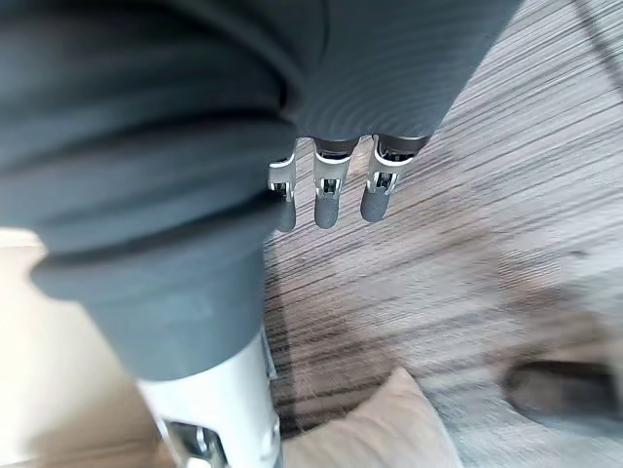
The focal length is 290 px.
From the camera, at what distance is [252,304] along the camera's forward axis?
0.235 feet

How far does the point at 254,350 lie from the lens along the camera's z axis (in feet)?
0.245

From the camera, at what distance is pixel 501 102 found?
0.400 metres

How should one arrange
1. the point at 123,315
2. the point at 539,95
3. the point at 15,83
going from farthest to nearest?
1. the point at 539,95
2. the point at 123,315
3. the point at 15,83

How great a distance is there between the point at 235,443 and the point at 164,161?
0.068 m

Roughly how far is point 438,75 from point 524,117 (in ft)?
1.383

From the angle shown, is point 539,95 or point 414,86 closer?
point 414,86

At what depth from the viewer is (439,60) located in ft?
0.212

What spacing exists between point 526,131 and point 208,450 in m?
0.475

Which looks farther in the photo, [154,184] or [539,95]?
[539,95]

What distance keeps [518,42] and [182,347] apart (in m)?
0.572

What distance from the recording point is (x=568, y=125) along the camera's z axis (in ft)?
1.161

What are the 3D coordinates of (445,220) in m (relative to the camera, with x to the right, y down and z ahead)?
(0.190, -0.033, 0.396)

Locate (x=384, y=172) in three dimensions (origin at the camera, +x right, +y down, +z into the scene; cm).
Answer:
(3.9, -3.5, 14.1)

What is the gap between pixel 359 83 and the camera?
6.7cm

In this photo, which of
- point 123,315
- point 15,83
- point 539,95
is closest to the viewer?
point 15,83

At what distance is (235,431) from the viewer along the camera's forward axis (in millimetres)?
72

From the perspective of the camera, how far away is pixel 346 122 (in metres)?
0.082

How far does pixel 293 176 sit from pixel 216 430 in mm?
106

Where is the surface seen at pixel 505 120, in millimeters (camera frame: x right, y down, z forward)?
(269, -167, 392)

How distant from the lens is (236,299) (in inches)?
2.60

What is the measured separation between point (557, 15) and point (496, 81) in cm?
11.9

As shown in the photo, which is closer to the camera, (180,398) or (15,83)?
(15,83)
